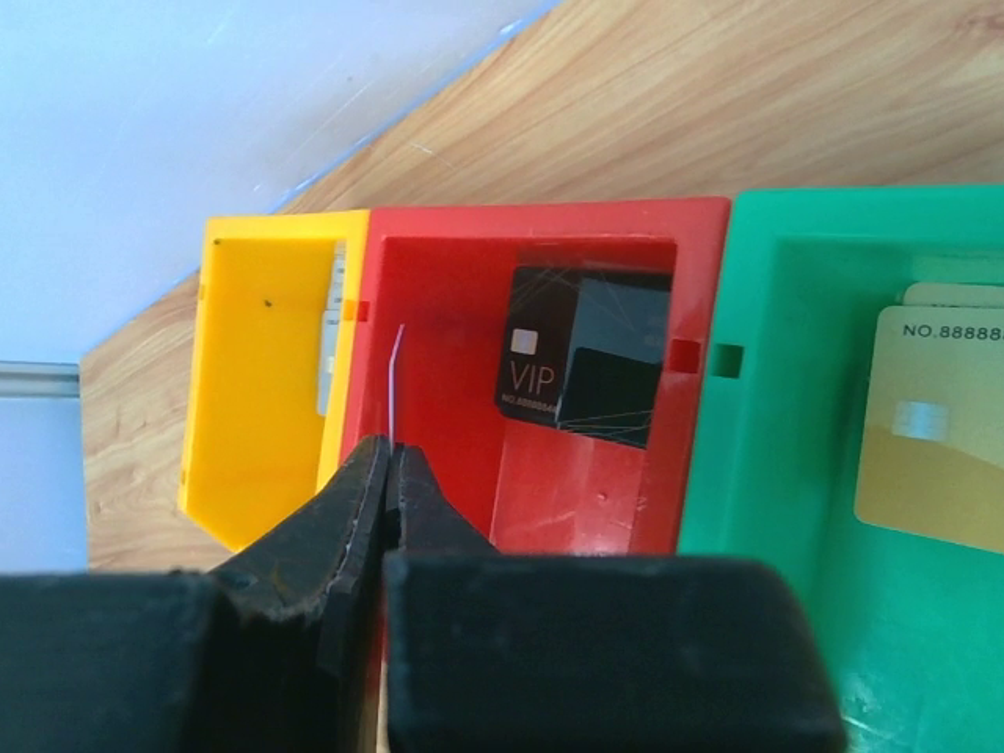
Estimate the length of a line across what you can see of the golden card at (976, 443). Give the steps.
Physical size ~ 5.9 cm
Endpoints: (971, 547), (985, 286)
Size in the image = sqrt((985 - 971)**2 + (547 - 286)**2) = 261 px
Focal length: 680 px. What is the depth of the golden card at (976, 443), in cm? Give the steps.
Depth = focal length * physical size / size in the image = 680 * 5.9 / 261 = 15.4 cm
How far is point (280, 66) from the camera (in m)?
0.290
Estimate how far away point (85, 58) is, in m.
0.268
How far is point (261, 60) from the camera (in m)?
0.284
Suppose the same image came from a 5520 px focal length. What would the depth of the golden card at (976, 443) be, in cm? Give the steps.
Depth = focal length * physical size / size in the image = 5520 * 5.9 / 261 = 124.8 cm
